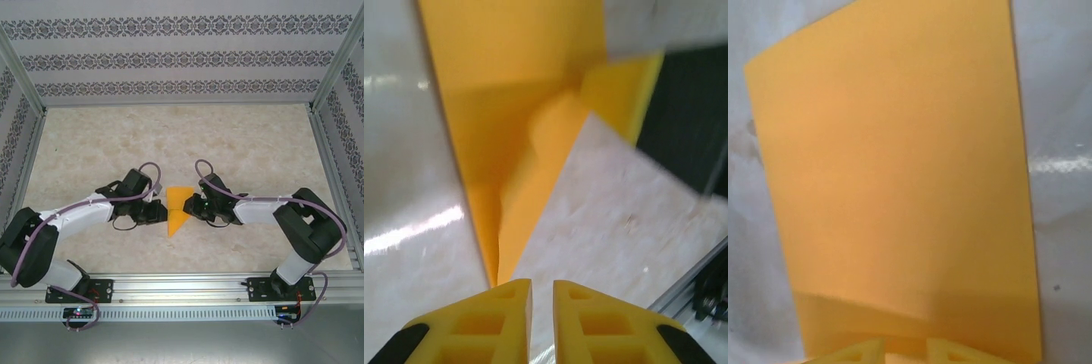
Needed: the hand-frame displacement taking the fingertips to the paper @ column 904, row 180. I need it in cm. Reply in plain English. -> 0.0 centimeters to the left, 3.9 centimeters up and 2.6 centimeters forward to reach the paper @ column 904, row 180.
